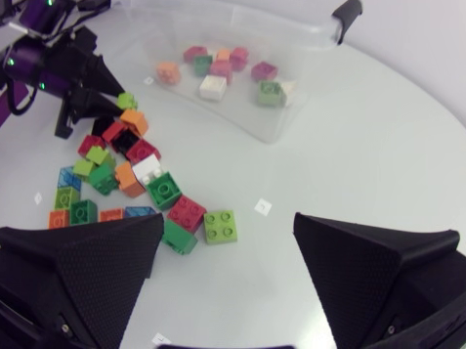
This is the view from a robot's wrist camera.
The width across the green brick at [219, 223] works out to 1.2 inches.
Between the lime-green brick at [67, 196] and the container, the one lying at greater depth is the lime-green brick.
